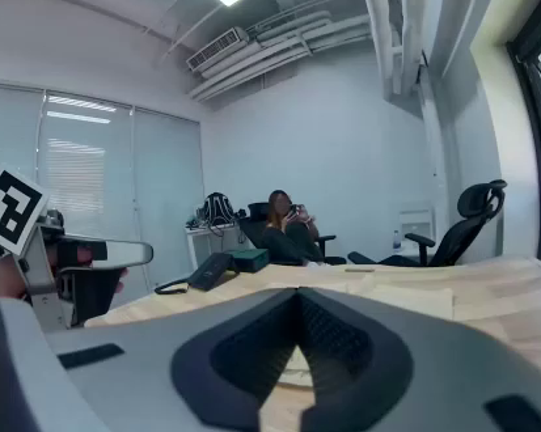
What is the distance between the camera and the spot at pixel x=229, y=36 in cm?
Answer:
166 cm
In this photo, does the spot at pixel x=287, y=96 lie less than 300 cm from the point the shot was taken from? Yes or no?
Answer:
yes
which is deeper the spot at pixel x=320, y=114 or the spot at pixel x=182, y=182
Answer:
the spot at pixel x=182, y=182
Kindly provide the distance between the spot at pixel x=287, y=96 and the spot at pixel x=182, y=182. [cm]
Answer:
188 cm
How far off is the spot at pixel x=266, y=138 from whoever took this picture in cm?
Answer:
248 cm
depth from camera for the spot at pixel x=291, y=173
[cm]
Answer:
235 cm
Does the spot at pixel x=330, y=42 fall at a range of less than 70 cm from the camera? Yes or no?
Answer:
no
